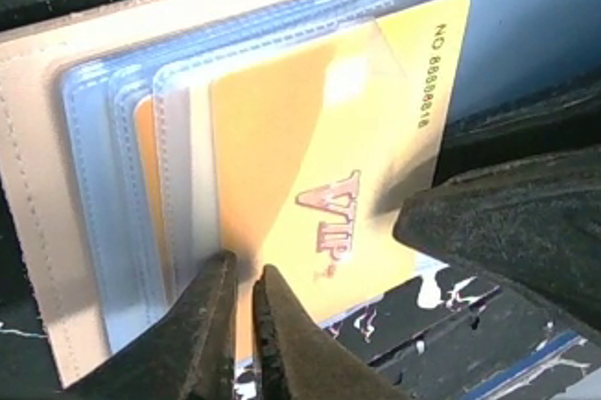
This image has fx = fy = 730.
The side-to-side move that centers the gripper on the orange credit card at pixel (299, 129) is 0.01 m right.
